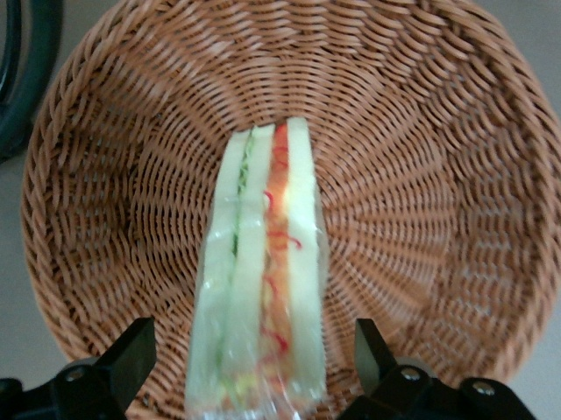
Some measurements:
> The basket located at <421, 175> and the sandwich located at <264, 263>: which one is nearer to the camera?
The sandwich is nearer the lens.
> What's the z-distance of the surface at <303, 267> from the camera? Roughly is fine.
Close to 14 centimeters.
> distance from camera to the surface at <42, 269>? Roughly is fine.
Somewhere near 18 centimeters.
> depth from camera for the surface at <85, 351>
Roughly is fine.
Maybe 19 centimeters.
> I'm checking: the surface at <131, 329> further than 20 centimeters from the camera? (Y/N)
N
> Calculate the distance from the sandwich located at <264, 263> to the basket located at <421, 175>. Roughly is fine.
Roughly 13 centimeters.
